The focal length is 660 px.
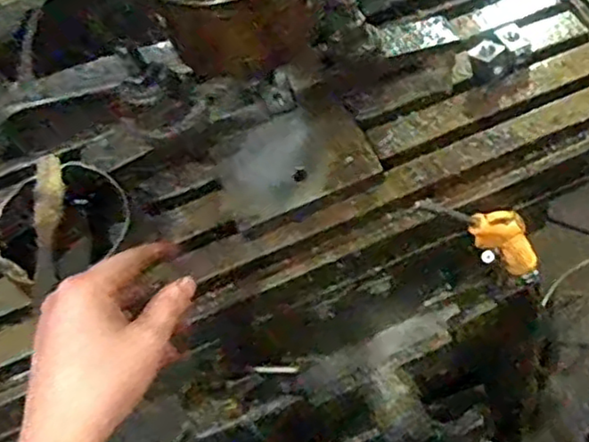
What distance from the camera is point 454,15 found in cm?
64.8

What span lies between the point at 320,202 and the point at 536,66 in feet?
0.815

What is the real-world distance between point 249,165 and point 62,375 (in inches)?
10.65

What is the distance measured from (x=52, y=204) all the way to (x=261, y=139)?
17.4 cm

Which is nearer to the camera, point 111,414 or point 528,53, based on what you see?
point 111,414

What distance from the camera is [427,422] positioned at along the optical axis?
647 millimetres

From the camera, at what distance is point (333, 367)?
0.659 metres

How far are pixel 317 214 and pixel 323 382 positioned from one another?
0.191 metres

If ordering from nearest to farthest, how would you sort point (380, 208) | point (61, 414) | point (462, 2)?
point (61, 414) → point (380, 208) → point (462, 2)

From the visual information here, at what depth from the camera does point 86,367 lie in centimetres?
36.4

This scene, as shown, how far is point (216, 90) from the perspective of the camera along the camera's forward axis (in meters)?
0.579

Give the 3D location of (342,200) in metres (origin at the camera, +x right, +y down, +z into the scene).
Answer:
(0.043, -0.018, 0.555)

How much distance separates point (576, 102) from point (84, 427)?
18.17 inches

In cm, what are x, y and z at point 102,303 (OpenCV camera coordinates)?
(-10.0, 4.3, 38.2)

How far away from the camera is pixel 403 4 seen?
0.670m

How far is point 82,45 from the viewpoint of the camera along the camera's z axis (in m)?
0.747

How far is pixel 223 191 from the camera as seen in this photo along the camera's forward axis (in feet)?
1.916

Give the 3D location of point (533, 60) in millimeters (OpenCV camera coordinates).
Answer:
(230, -155, 594)

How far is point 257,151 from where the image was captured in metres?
0.594

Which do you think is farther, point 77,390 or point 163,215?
point 163,215

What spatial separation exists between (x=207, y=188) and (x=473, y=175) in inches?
9.13

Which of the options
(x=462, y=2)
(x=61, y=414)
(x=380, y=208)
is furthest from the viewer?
(x=462, y=2)

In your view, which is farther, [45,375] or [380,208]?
[380,208]
